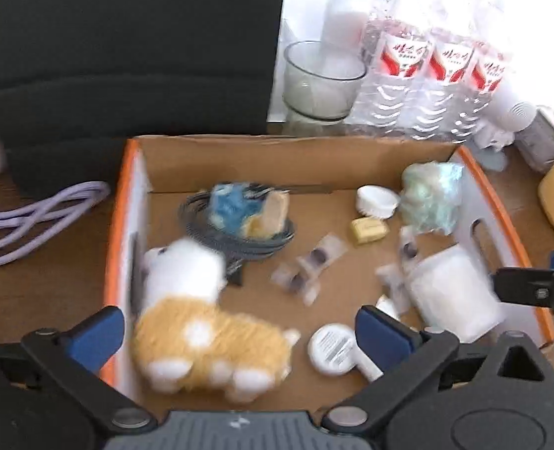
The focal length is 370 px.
sensor-to-surface at x=305, y=205 distance: 35.0 cm
farther item, the surface at x=199, y=181 vs the surface at x=510, y=281: The surface at x=199, y=181
straight-line distance the surface at x=199, y=181 to the surface at x=295, y=95: 12.7 cm
